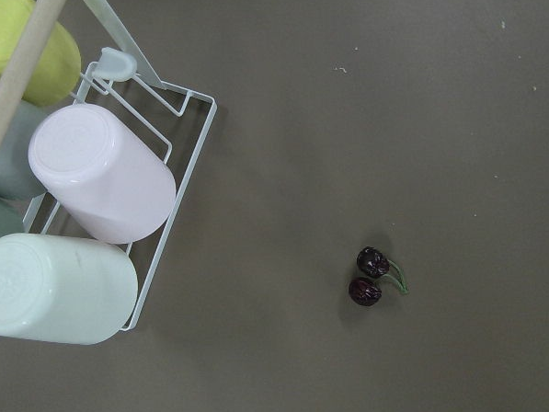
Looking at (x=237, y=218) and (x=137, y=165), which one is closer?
(x=137, y=165)

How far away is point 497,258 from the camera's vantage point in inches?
15.01

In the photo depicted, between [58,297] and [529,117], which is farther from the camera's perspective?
[529,117]

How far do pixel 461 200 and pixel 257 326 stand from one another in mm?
217

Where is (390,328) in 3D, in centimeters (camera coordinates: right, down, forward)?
(10.1, 10.7, 37.3)

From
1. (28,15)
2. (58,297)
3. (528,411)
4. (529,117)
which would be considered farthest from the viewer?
(529,117)

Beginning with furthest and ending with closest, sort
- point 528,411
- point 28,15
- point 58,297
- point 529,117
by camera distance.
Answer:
point 529,117 → point 528,411 → point 28,15 → point 58,297

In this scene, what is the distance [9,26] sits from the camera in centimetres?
26.5

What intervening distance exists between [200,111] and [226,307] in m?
0.187

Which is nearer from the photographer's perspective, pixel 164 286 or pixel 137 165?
pixel 137 165

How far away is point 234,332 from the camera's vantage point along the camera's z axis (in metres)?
0.376

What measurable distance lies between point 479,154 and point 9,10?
38.7 cm

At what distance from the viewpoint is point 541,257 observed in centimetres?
38.0

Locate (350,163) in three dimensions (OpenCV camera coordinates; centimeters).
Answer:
(7.1, -4.0, 40.1)

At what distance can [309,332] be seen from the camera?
374 millimetres

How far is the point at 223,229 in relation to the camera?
39.4 cm

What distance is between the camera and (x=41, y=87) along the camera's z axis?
31.0 centimetres

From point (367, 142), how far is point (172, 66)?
20.5 cm

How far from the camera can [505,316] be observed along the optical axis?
0.372 metres

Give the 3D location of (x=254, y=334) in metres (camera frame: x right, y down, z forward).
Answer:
(-0.018, 0.113, 0.376)

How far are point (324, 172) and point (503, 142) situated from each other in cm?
17.0

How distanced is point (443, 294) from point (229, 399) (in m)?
0.208

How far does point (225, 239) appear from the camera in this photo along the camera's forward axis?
39.2 centimetres
